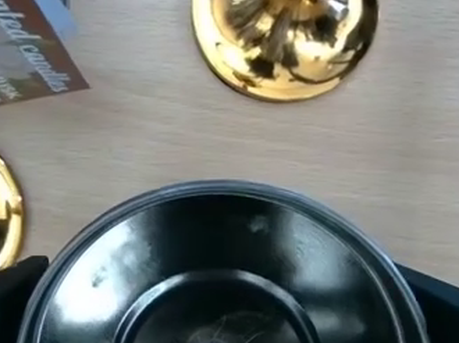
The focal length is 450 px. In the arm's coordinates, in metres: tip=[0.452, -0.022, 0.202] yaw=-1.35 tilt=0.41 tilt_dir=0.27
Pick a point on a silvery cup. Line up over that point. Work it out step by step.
Silvery cup: pixel (223, 327)
Spot straight below the gripper: (205, 277)
Gap right in the image ≈ 0.001 m
Gap up in the image ≈ -0.004 m
Image right, in the arm's axes = (cos(yaw), sin(yaw)) = (cos(-1.35), sin(-1.35)) = (0.219, -0.976)
Image up, in the arm's axes = (-sin(yaw), cos(yaw)) = (0.976, 0.219)
Move = gap right * image right + gap up * image up = 0.001 * (0.219, -0.976) + (-0.004) * (0.976, 0.219) = (-0.004, -0.002) m
New position = tip + move = (0.452, -0.022) + (-0.004, -0.002) = (0.448, -0.024) m
Distance to move = sqrt((-0.004)^2 + (-0.002)^2) = 0.004 m
Lined up before the move (within 0.02 m)? 0.004 < 0.02, so yes
